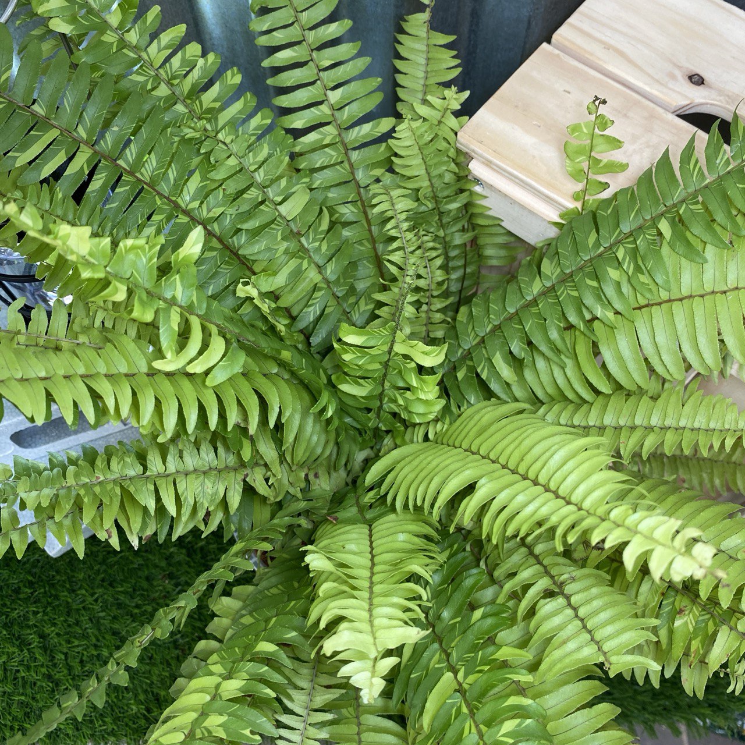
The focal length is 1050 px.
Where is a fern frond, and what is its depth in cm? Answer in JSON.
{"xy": [534, 488], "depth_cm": 73.3}
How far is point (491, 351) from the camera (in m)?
0.874
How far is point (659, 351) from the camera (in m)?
0.849
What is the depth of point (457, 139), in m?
0.895
